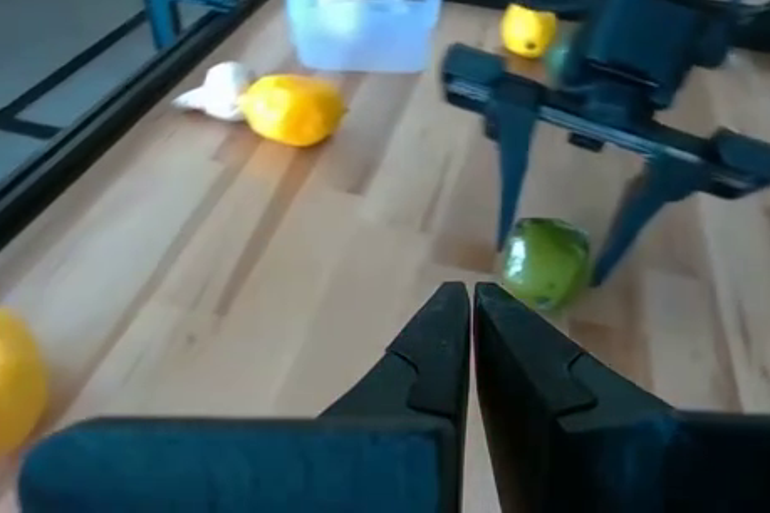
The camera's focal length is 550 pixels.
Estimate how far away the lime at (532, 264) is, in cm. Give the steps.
Real size ≈ 4.7 cm
Edge pixels: (500, 264), (591, 264)
Apparent size = 591 - 500 = 91 px
Distance from the camera = focal length · real size / apparent size = 550 · 4.7 / 91 = 28.4 cm
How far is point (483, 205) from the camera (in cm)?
36.0
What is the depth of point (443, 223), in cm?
34.4
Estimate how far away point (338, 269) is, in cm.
31.2
